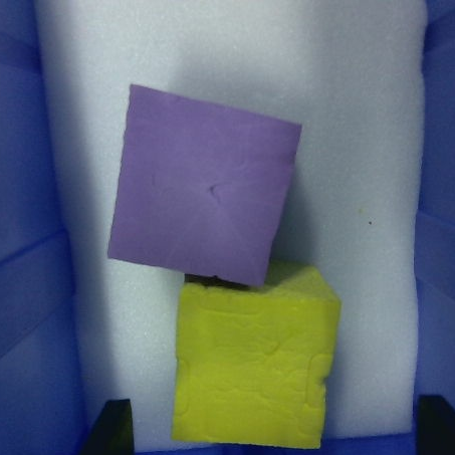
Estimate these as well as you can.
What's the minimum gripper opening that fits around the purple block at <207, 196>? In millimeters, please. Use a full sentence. For the purple block at <207, 196>, the width is 57 millimetres.
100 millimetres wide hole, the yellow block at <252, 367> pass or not Yes
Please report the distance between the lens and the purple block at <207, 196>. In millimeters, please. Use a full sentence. Along the camera's viewing axis, the purple block at <207, 196> is 160 millimetres out.
